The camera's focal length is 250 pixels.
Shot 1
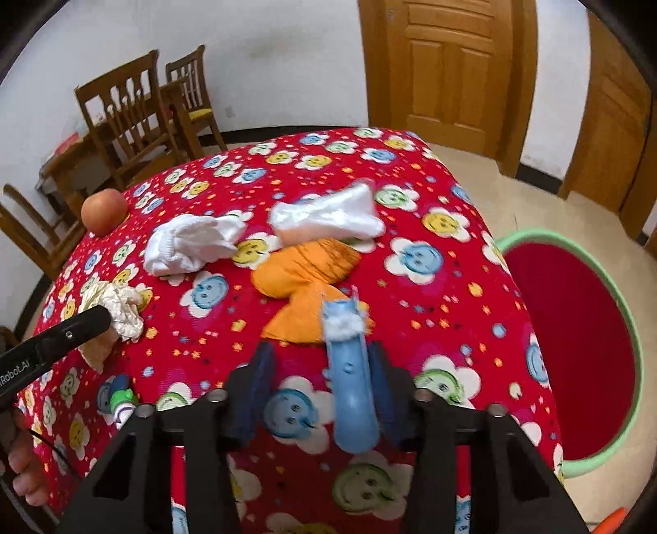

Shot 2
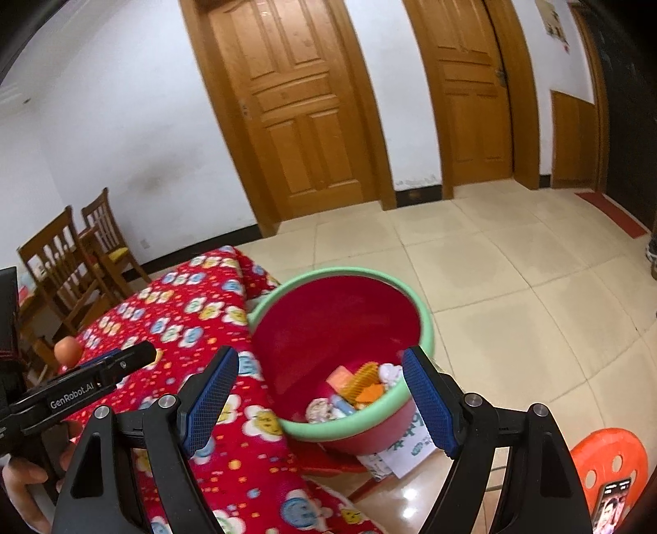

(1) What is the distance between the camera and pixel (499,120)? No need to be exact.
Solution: roughly 1358 mm
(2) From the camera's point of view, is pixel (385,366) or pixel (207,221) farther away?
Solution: pixel (207,221)
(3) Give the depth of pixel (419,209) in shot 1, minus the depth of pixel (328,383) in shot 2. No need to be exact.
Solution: -266 mm
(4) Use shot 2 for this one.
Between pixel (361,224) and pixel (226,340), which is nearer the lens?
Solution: pixel (226,340)
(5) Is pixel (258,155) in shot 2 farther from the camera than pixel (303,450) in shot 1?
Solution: yes
